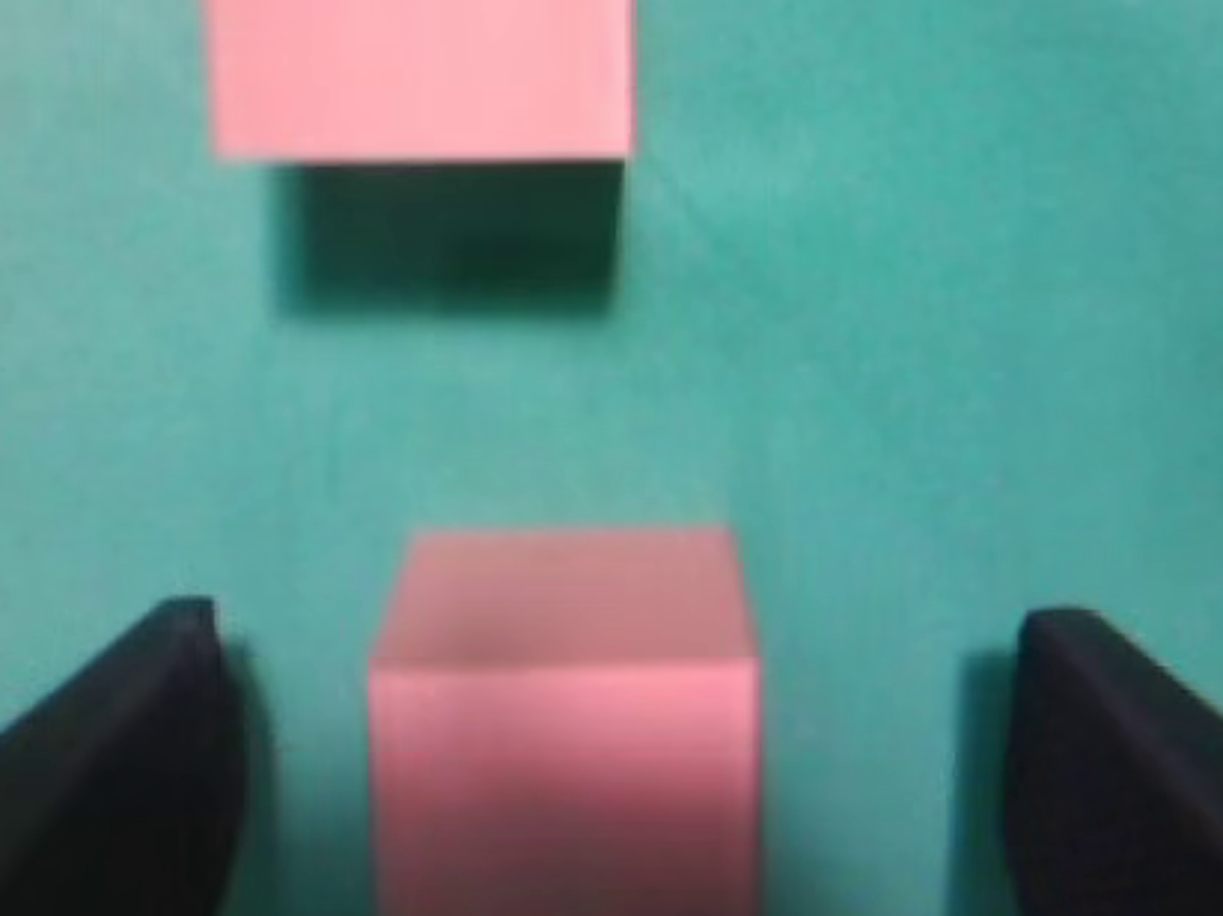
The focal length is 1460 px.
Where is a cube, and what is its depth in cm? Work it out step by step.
Position in the image: (560, 753)
Opposite edges: (370, 783), (760, 783)
Size in pixels = 760 - 370 = 390 px
Real size ≈ 2.8 cm
Depth = focal length · real size / size in pixels = 1460 · 2.8 / 390 = 10.5 cm
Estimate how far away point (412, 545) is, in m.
0.130
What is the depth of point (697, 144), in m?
0.125
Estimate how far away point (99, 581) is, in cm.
13.1
